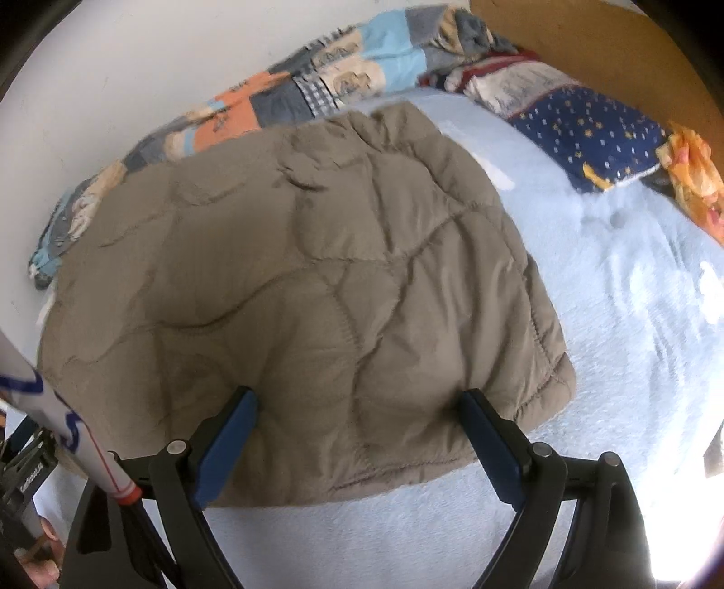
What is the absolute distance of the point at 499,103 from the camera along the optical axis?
0.40 meters

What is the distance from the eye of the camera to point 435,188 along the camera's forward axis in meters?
0.15

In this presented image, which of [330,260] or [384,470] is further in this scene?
[330,260]

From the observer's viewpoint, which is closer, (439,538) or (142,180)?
(439,538)

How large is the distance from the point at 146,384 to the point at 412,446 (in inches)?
5.09

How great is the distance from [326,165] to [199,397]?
0.16m

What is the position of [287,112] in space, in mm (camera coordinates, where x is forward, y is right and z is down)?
(474, -152, -432)

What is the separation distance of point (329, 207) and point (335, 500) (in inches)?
5.58

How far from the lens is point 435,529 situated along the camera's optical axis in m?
0.12

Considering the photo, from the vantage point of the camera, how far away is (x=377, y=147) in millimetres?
183

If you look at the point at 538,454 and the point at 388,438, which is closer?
the point at 538,454

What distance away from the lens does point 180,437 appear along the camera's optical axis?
0.10 meters

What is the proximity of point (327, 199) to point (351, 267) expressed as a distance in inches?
1.70

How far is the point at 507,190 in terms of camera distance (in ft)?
0.84

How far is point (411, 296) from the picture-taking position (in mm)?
118

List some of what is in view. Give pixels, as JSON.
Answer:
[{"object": "wooden headboard", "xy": [588, 45]}, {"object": "orange cloth", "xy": [692, 177]}]

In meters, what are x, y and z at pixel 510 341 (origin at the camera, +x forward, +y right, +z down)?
(0.106, 0.065, 0.012)

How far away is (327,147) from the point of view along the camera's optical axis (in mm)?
179
